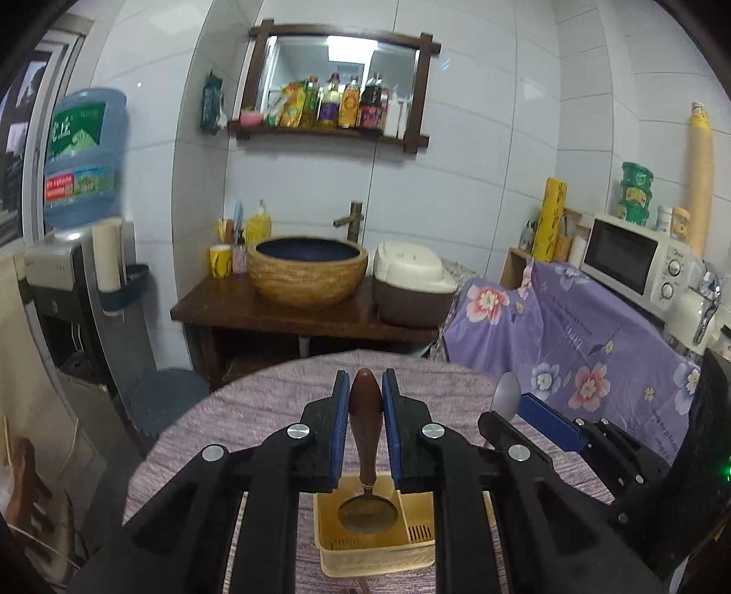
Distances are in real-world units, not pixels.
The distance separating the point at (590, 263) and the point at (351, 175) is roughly 990 millimetres.
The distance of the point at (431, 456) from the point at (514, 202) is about 1342 millimetres.
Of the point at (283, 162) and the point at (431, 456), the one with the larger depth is the point at (283, 162).
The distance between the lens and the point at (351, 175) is 1011 millimetres.
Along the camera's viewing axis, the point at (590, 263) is 797 millimetres out.
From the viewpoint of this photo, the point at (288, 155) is 950 millimetres away.
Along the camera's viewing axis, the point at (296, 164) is 968 millimetres out.
